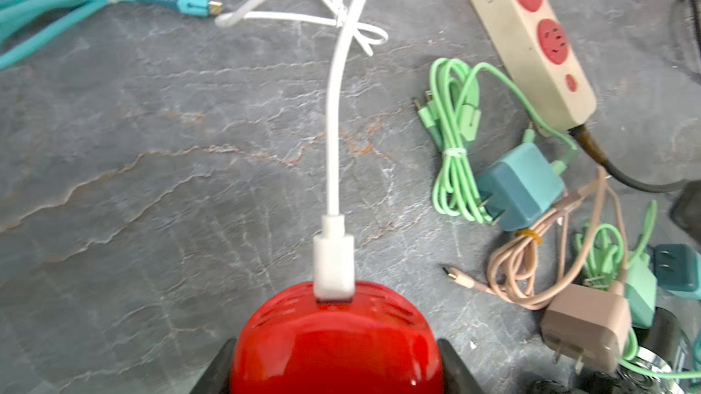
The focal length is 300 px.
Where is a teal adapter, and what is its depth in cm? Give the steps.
Position in the image: (521, 185)
Opposite edges: (489, 213), (549, 163)
Apparent span = sqrt((549 - 489)^2 + (213 - 163)^2) = 78 px
Real span ≈ 4.9 cm
Distance = focal length * real span / apparent span = 300 * 4.9 / 78 = 18.8 cm
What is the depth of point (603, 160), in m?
0.262
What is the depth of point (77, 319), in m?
0.118
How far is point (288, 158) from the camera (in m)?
0.164
